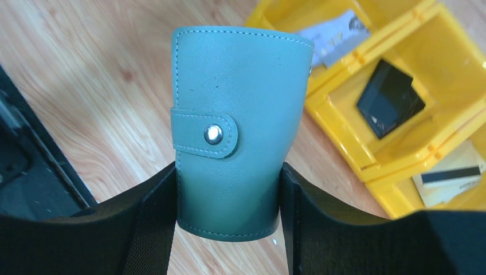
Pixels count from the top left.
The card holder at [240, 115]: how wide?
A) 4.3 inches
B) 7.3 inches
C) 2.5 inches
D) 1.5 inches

C)

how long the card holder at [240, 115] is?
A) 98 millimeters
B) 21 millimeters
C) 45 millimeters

A)

